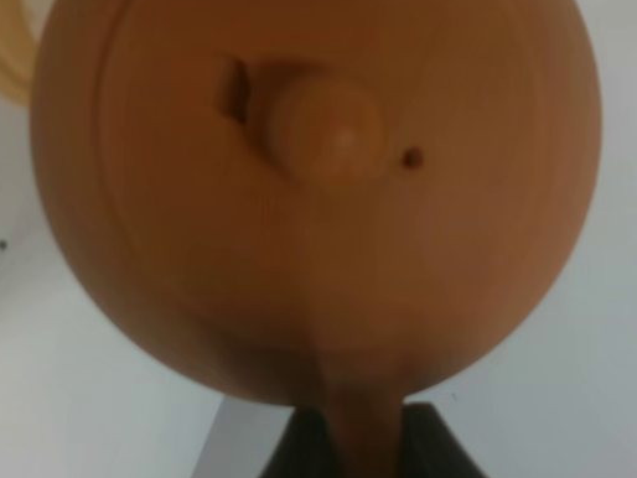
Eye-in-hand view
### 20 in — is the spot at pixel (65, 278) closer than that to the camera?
yes

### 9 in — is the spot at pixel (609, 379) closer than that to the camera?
no

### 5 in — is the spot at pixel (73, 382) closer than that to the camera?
no

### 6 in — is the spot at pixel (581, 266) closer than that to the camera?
no

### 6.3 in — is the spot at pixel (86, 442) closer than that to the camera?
no

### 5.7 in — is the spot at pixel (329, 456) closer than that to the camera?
yes

